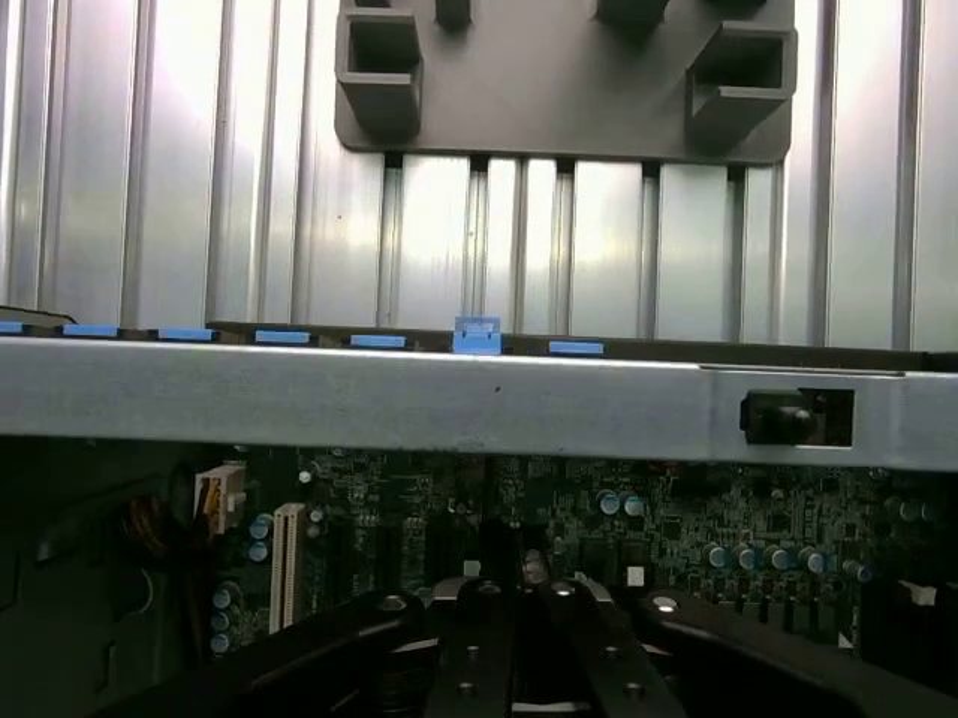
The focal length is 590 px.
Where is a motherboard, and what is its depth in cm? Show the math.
Position in the image: (780, 545)
Opposite edges: (216, 551), (942, 551)
Span in pixels = 942 - 216 = 726 px
Physical span ≈ 30.9 cm
Depth = focal length * physical span / span in pixels = 590 * 30.9 / 726 = 25.1 cm
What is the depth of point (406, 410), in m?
0.10
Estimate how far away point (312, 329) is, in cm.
25.4
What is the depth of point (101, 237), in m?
0.28
